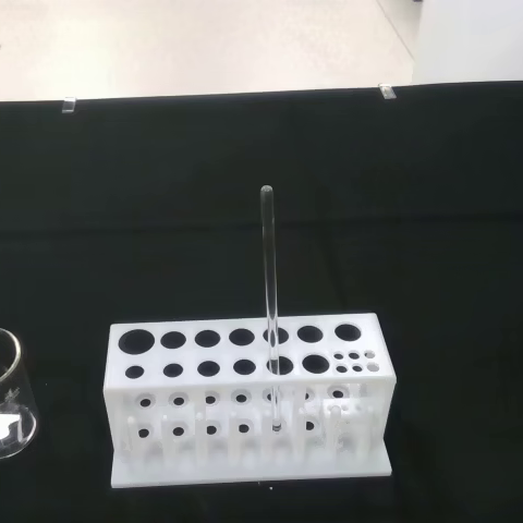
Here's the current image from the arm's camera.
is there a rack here yes
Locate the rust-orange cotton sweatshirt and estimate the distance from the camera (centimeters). rust-orange cotton sweatshirt not visible
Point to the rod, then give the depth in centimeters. [270, 272], 48 cm
